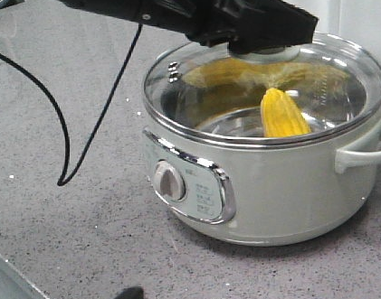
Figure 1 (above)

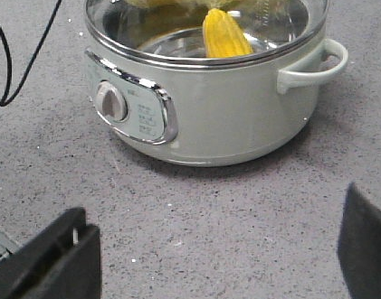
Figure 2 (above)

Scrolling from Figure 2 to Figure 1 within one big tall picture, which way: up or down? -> Up
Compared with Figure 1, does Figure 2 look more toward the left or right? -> Right
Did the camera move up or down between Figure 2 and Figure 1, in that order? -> Up
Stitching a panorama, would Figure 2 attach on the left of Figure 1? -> No
